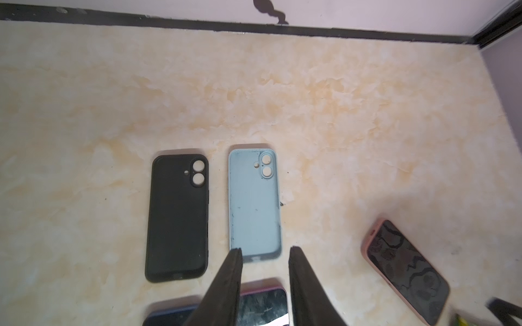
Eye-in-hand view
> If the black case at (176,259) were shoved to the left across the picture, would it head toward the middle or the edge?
the edge
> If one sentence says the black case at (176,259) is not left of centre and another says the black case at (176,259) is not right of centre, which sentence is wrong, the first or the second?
the first
